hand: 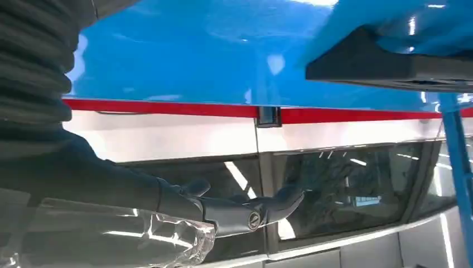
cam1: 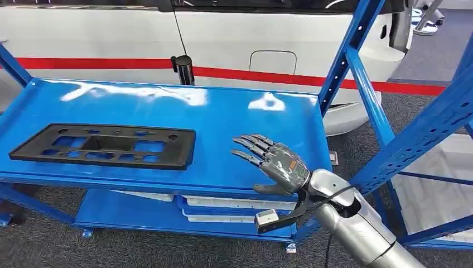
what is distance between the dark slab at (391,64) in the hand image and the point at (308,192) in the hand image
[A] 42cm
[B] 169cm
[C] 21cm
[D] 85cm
D
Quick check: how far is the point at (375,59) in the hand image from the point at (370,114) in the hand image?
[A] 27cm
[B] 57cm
B
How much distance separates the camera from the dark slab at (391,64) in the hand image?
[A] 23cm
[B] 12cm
A
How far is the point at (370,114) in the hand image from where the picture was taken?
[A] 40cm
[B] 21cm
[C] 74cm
C
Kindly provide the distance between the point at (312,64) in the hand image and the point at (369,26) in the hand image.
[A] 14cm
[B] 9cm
B
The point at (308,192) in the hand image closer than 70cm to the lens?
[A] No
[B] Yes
A
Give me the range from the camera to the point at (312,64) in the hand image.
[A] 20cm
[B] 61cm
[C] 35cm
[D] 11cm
C
